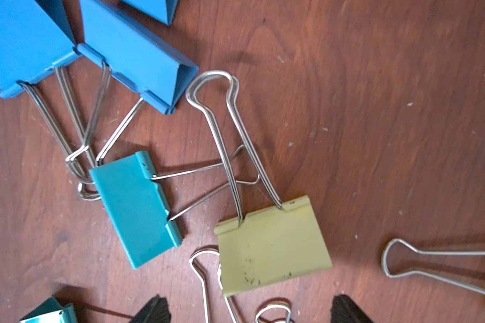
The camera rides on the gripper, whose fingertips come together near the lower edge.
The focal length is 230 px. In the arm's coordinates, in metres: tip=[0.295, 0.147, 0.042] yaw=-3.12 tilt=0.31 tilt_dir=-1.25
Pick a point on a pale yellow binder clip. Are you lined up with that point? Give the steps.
Pale yellow binder clip: pixel (291, 239)
Spot straight below the gripper: (256, 289)
Error right in the image ≈ 0.015 m
Error up in the image ≈ 0.020 m
Image right, in the arm's axes = (cos(yaw), sin(yaw)) = (cos(-3.12), sin(-3.12)) = (-1.000, -0.022)
Image up, in the arm's axes = (-sin(yaw), cos(yaw)) = (0.022, -1.000)
Move = error right × image right + error up × image up = 0.015 × (-1.000, -0.022) + 0.020 × (0.022, -1.000) = (-0.015, -0.020) m
Goal = tip + move = (0.295, 0.147) + (-0.015, -0.020) = (0.280, 0.127) m
Distance to move = √((-0.015)² + (-0.020)²) = 0.025 m
Lined up (within 0.02 m)? 0.025 ≥ 0.02, so no
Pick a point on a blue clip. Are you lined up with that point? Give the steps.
Blue clip: pixel (10, 34)
Spot straight below the gripper: (256, 289)
Error right in the image ≈ -0.112 m
Error up in the image ≈ 0.106 m
Image right, in the arm's axes = (cos(yaw), sin(yaw)) = (cos(-3.12), sin(-3.12)) = (-1.000, -0.022)
Image up, in the arm's axes = (-sin(yaw), cos(yaw)) = (0.022, -1.000)
Move = error right × image right + error up × image up = -0.112 × (-1.000, -0.022) + 0.106 × (0.022, -1.000) = (0.114, -0.104) m
Goal = tip + move = (0.295, 0.147) + (0.114, -0.104) = (0.409, 0.043) m
Distance to move = √(0.114² + (-0.104)²) = 0.154 m
Lined up (within 0.02 m)? 0.154 ≥ 0.02, so no
